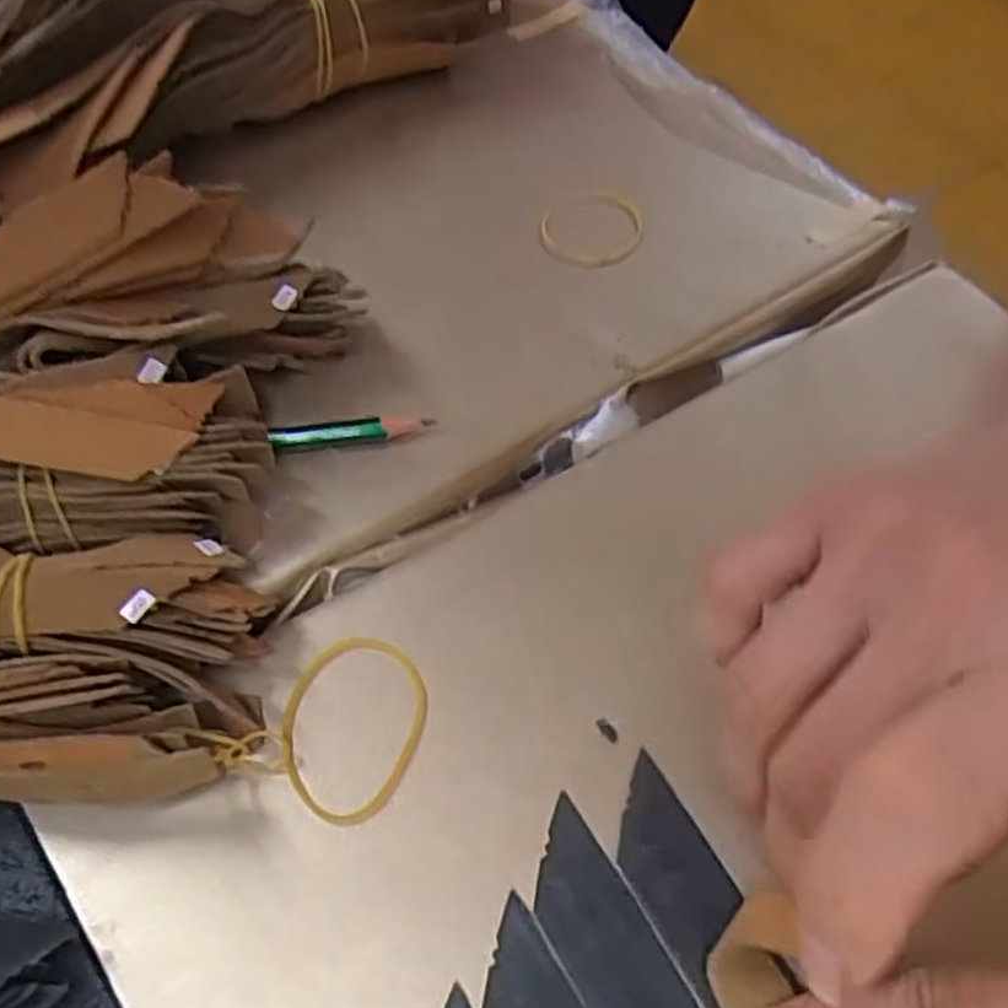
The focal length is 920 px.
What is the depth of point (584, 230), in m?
0.350
